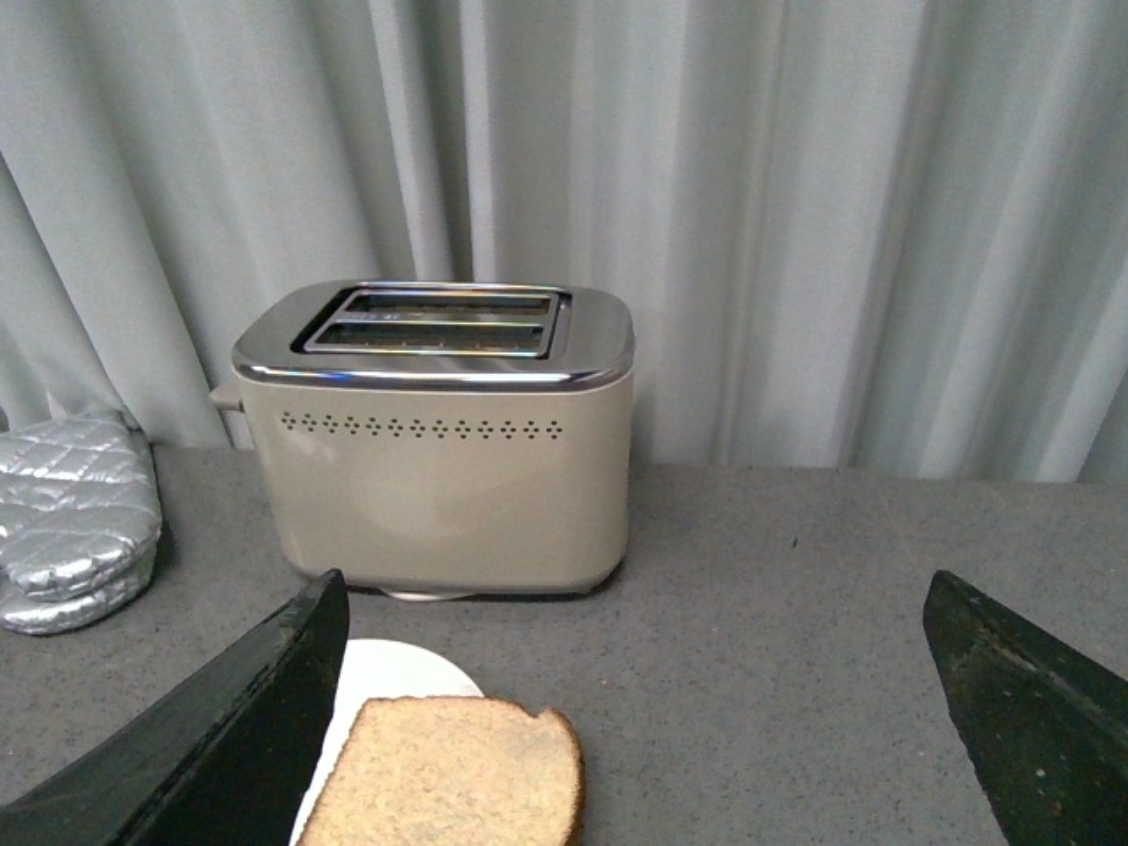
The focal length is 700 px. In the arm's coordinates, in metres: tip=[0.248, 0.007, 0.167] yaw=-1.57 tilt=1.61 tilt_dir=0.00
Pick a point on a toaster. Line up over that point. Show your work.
Toaster: at (441, 423)
Going straight down, the gripper lands: below the picture
Error right in the picture ≈ -0.084 m
Error up in the picture ≈ 0.287 m
Picture right, in the arm's axes = (cos(yaw), sin(yaw)) = (cos(-1.57), sin(-1.57)) = (0.001, -1.000)
Picture up, in the arm's axes = (-sin(yaw), cos(yaw)) = (1.000, 0.001)
Move = error right × picture right + error up × picture up = -0.084 × (0.001, -1.000) + 0.287 × (1.000, 0.001) = (0.287, 0.084) m
Goal = tip + move = (0.248, 0.007) + (0.287, 0.084) = (0.535, 0.091) m
Distance to move = √(0.287² + 0.084²) = 0.299 m
Lined up before the move (within 0.02 m)? 0.299 ≥ 0.02, so no
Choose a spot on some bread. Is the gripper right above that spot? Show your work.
Bread: at (460, 771)
Going straight down, the gripper lands: below the picture
Error right in the picture ≈ -0.068 m
Error up in the picture ≈ 0.154 m
Picture right, in the arm's axes = (cos(yaw), sin(yaw)) = (cos(-1.57), sin(-1.57)) = (0.001, -1.000)
Picture up, in the arm's axes = (-sin(yaw), cos(yaw)) = (1.000, 0.001)
Move = error right × picture right + error up × picture up = -0.068 × (0.001, -1.000) + 0.154 × (1.000, 0.001) = (0.154, 0.068) m
Goal = tip + move = (0.248, 0.007) + (0.154, 0.068) = (0.402, 0.075) m
Distance to move = √(0.154² + 0.068²) = 0.168 m
Lined up (within 0.02 m)? 0.168 ≥ 0.02, so no
